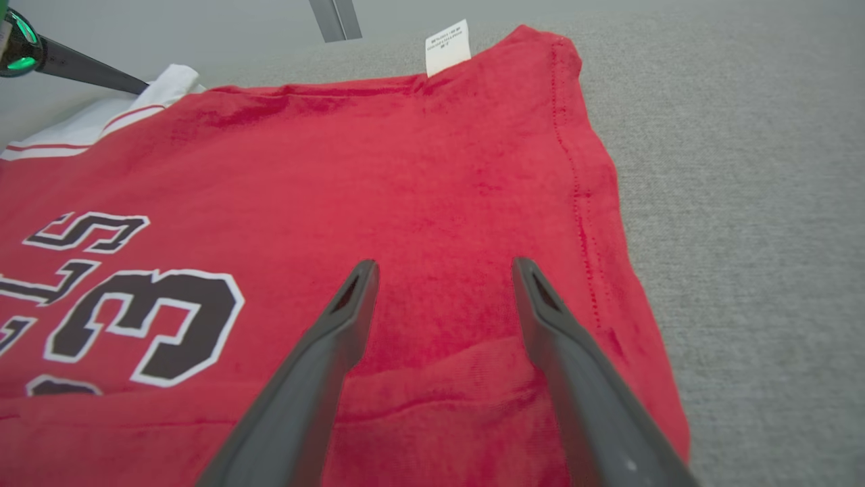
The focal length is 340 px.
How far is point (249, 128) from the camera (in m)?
0.20
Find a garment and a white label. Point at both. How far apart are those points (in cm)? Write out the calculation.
Garment: at (440, 174), depth ≈ 15.3 cm
White label: at (449, 51), depth ≈ 18.4 cm
Difference across the image ≈ 7.5 cm
Depth difference = 18.4 − 15.3 = 3.1 cm
Straight-line distance = √(difference across the image² + depth difference²) = √(7.5² + 3.1²) = 8.1 cm
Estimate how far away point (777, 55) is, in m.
0.19
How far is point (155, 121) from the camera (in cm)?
20.1
